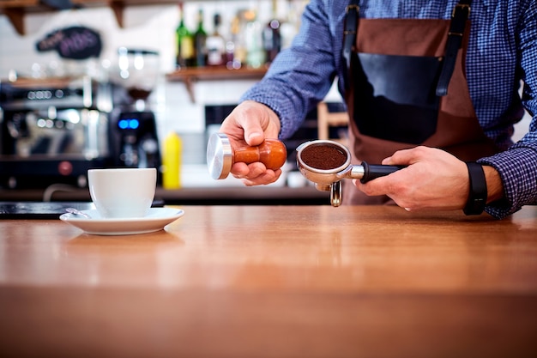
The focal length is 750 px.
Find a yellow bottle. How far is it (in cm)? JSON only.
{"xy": [171, 161], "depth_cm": 304.7}
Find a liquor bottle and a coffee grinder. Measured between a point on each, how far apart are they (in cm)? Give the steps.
Liquor bottle: at (254, 40), depth ≈ 319.9 cm
Coffee grinder: at (136, 109), depth ≈ 336.3 cm
Difference in the image plane ≈ 59.6 cm
Depth difference = 336.3 - 319.9 = 16.4 cm
Distance = sqrt(difference in the image plane^2 + depth difference^2) = sqrt(59.6^2 + 16.4^2) = 61.8 cm
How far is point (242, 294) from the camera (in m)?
1.188
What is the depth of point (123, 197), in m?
1.507
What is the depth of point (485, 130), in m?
2.025
